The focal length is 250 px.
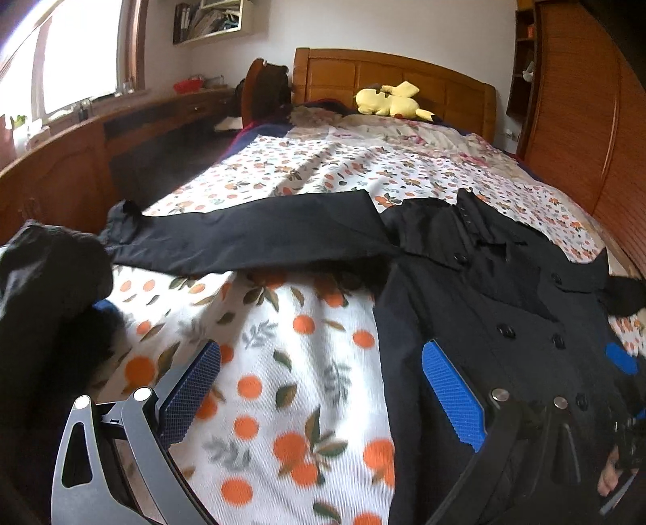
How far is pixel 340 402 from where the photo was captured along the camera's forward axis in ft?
0.585

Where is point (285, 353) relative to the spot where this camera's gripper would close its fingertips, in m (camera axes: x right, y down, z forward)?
(-0.031, 0.035, 0.075)

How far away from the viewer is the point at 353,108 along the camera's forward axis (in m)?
1.360

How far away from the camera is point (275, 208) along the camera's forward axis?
1.061 feet

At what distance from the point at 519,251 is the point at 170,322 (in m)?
0.508

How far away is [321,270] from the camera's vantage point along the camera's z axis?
283 mm

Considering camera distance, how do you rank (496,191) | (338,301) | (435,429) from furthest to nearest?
(496,191) > (338,301) > (435,429)

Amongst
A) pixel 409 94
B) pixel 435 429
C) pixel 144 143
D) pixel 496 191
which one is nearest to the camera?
pixel 435 429

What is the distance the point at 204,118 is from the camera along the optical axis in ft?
3.796

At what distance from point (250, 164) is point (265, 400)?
2.006 ft

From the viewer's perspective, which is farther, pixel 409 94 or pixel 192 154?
pixel 409 94

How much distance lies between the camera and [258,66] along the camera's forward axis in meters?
0.734

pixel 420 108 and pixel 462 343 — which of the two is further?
pixel 420 108

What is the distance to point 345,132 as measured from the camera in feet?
3.349

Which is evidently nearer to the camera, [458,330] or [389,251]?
[458,330]

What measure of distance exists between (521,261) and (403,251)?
0.237 m

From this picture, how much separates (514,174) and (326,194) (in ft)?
3.719

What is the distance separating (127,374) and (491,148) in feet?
5.892

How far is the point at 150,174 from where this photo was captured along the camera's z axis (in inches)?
34.25

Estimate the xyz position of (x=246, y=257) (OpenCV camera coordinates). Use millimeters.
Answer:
(-81, -15, 262)

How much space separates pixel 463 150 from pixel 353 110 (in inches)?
28.12

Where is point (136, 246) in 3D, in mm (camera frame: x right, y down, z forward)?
(-274, -37, 292)

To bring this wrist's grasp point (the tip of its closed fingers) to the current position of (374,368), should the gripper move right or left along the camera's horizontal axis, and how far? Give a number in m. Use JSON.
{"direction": "right", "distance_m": 0.046}

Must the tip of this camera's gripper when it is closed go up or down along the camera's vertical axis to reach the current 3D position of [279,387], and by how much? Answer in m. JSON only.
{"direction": "down", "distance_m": 0.058}

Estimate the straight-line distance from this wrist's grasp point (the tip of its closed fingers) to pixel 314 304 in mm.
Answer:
115

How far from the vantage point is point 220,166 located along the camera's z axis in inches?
24.19

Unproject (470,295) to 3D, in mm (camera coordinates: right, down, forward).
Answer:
(175, 28, 254)
